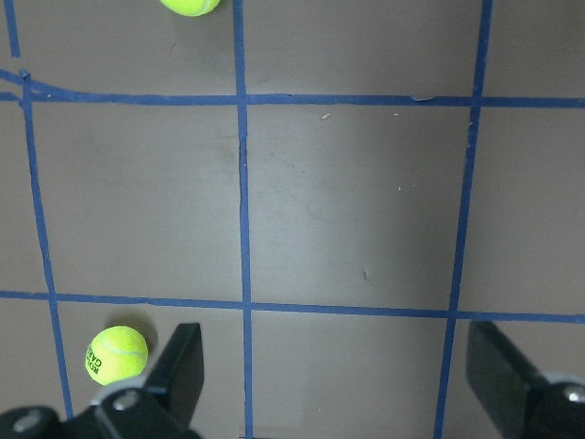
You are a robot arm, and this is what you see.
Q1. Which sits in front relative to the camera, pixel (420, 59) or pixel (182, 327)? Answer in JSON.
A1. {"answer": "pixel (182, 327)"}

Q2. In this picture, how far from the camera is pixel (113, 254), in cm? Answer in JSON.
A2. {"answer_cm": 52.5}

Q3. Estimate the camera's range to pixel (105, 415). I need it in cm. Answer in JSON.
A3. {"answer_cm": 9.5}

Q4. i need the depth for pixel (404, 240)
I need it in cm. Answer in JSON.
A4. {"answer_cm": 48.8}

